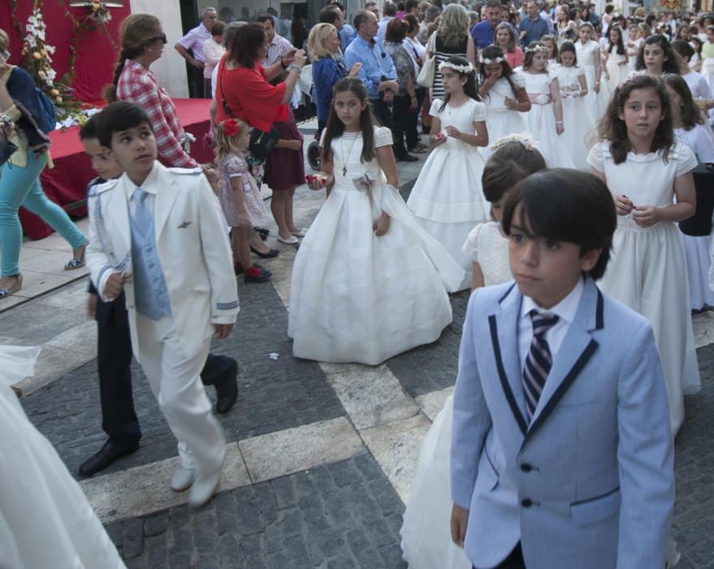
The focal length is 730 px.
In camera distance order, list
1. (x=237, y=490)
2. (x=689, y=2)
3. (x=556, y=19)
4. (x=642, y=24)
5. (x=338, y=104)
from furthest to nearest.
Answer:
1. (x=689, y=2)
2. (x=556, y=19)
3. (x=642, y=24)
4. (x=338, y=104)
5. (x=237, y=490)

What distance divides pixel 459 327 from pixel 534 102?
4692mm

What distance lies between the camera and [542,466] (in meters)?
1.79

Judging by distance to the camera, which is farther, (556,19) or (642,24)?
(556,19)

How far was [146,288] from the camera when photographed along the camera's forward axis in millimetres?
3291

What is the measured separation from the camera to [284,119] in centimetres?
690

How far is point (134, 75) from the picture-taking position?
514 centimetres

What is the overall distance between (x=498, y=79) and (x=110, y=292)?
5.78 m

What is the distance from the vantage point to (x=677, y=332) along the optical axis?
3.71 m

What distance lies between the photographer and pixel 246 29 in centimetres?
612

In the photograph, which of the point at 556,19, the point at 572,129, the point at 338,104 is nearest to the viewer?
the point at 338,104

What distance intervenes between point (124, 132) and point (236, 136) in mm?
2954

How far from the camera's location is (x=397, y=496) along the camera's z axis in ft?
11.3

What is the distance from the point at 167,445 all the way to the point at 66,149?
17.3 feet

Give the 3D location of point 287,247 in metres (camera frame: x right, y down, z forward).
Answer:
(-0.69, -0.37, 7.26)

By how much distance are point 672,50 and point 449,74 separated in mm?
2099

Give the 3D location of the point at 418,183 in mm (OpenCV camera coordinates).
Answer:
(556, -911, 6590)

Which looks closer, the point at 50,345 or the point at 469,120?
the point at 50,345

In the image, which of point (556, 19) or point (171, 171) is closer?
point (171, 171)

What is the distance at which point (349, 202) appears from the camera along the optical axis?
15.9 ft

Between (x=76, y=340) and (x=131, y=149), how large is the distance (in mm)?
2656

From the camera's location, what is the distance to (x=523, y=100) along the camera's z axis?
7.84 m

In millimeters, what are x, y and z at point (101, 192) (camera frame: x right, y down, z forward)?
(-1162, -419, 3320)
